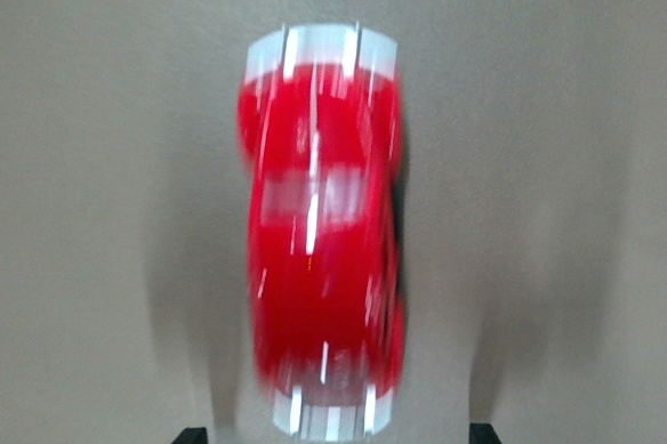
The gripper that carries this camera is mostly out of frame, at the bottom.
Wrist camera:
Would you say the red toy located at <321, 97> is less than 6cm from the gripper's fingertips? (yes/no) No.
